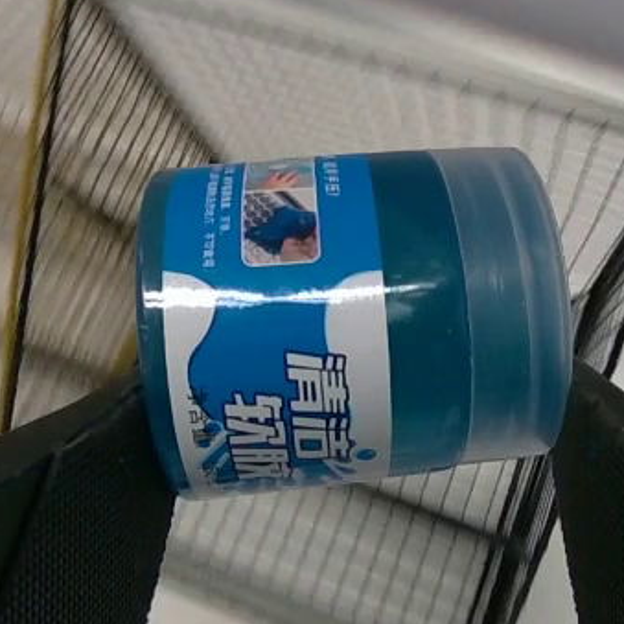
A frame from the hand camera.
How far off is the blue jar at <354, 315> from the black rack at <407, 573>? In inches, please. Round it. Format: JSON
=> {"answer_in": 15}
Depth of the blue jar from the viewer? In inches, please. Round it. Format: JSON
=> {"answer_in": 4}
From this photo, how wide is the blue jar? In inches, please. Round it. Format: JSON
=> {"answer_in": 3}
